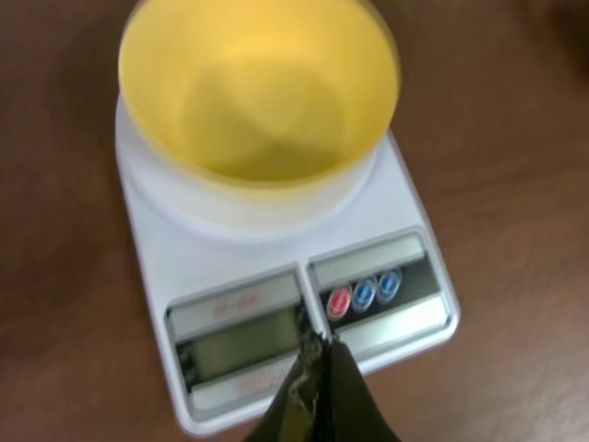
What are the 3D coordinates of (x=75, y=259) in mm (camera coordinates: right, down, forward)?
(-118, 21, 228)

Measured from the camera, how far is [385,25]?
29.7cm

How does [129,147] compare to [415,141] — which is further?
[415,141]

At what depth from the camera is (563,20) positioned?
1.030 ft

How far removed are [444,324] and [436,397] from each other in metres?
0.041

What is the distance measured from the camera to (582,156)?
270mm

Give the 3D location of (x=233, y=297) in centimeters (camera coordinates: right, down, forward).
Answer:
(-3.0, 3.9, 20.5)

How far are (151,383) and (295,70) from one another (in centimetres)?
18.4

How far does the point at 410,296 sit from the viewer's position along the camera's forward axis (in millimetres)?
212

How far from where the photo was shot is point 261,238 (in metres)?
0.205

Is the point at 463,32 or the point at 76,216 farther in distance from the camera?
the point at 463,32

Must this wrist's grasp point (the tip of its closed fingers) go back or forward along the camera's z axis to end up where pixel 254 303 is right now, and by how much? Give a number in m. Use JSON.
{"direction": "forward", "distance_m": 0.110}

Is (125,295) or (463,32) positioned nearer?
(125,295)

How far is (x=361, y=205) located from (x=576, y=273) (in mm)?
152

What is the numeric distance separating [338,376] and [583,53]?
1.196 ft

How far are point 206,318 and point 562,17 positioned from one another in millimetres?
367

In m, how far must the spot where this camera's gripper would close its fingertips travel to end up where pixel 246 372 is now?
0.115

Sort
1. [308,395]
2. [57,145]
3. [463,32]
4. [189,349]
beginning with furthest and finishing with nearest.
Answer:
[463,32] > [57,145] > [189,349] > [308,395]

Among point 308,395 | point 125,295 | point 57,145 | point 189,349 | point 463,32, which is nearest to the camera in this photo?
point 308,395

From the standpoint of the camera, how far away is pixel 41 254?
0.749 ft

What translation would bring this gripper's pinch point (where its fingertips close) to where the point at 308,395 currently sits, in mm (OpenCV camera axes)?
(-6, -4, -28)

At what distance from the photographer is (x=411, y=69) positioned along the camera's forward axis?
28.5 cm

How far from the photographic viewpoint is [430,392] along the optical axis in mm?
214

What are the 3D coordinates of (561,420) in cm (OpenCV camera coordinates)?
(15.3, 11.4, 21.2)

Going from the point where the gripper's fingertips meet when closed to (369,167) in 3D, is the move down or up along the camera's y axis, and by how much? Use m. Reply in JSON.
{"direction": "up", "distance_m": 0.064}

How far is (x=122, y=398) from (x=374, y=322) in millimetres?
133

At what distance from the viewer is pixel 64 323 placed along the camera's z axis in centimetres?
21.7
